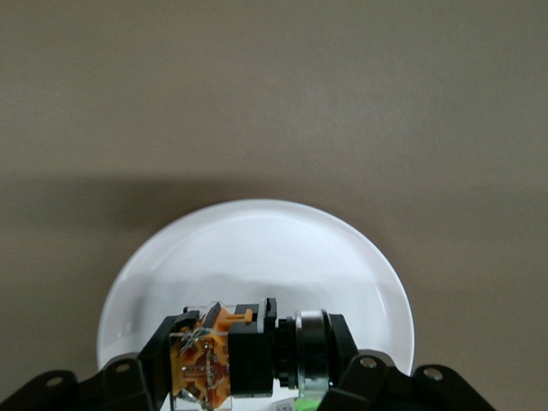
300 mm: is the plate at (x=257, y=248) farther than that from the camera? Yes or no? no
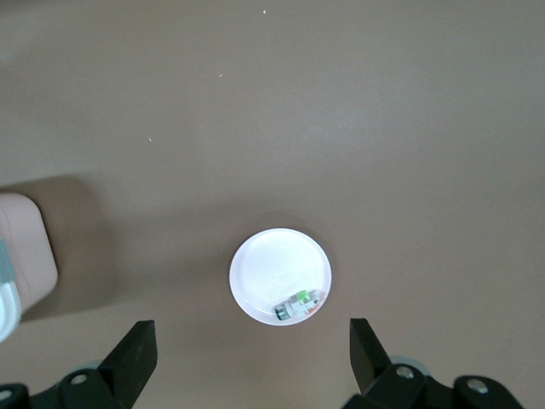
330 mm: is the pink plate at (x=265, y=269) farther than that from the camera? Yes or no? yes
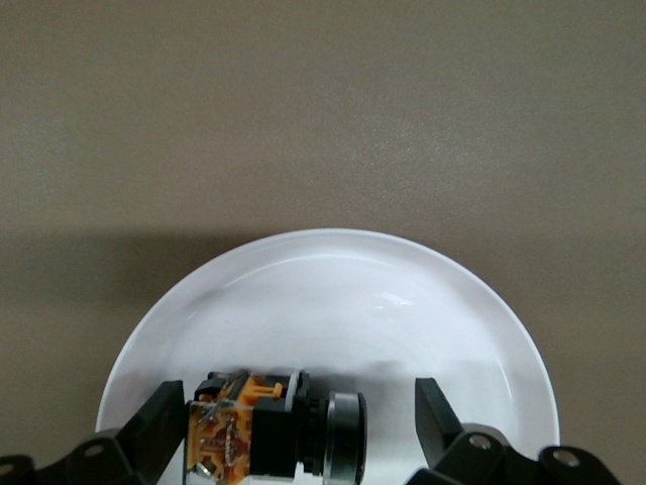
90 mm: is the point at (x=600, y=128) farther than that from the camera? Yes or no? yes
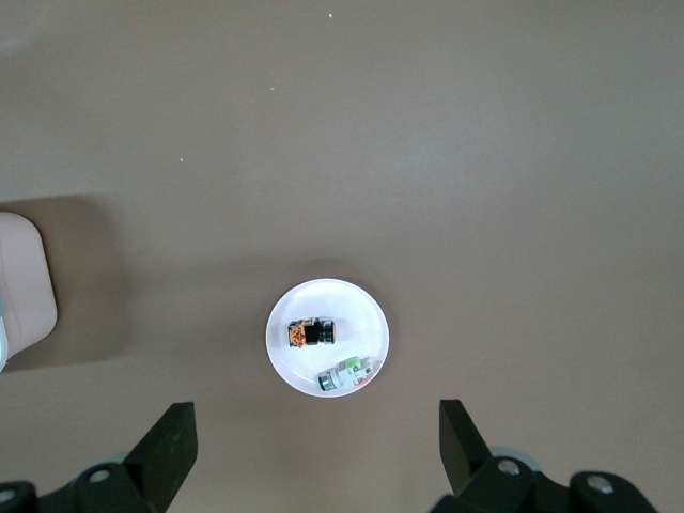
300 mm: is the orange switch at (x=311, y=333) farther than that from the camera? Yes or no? yes
